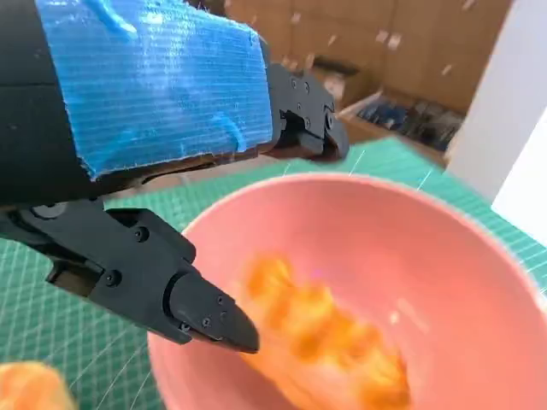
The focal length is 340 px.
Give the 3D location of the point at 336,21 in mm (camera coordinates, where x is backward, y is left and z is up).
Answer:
(-1554, -298, 866)

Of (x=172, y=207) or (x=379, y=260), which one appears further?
(x=172, y=207)

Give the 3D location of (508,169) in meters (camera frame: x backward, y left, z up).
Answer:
(-0.633, -0.451, 0.072)

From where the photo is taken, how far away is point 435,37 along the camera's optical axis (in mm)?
1285

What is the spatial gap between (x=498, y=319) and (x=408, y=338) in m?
0.063

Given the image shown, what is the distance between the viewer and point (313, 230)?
0.273m

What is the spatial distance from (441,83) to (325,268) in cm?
135.0

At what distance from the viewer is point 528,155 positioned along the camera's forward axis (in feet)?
1.993

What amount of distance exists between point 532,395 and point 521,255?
0.201 m

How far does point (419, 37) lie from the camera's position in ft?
4.358

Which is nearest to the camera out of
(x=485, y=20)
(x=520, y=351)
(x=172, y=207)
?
(x=520, y=351)

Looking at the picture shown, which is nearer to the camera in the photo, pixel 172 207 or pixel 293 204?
pixel 293 204

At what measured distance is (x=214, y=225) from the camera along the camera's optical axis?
22.2 cm

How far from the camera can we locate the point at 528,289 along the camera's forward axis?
0.176m

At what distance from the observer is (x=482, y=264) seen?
20.3 centimetres

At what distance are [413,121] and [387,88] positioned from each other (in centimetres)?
30.3

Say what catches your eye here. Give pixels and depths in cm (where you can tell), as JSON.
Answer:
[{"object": "bread", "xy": [325, 337]}, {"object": "bowl", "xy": [444, 255], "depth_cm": 22.7}]

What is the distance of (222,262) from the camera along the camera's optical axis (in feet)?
0.748
